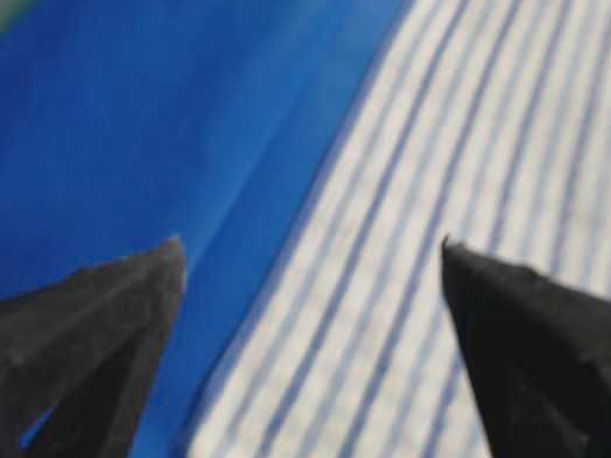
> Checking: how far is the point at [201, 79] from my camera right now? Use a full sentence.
From where the picture was taken, the point at [201, 79] is about 372 millimeters away.
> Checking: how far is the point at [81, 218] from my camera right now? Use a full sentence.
From where the picture was taken, the point at [81, 218] is about 322 millimeters away.
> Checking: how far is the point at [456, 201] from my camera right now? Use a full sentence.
From where the picture was taken, the point at [456, 201] is about 331 millimeters away.
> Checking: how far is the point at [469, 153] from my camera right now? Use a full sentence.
From where the picture was taken, the point at [469, 153] is about 348 millimeters away.
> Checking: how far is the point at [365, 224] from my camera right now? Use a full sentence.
From where the picture was taken, the point at [365, 224] is about 323 millimeters away.
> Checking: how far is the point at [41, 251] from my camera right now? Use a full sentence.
From where the picture was taken, the point at [41, 251] is about 311 millimeters away.
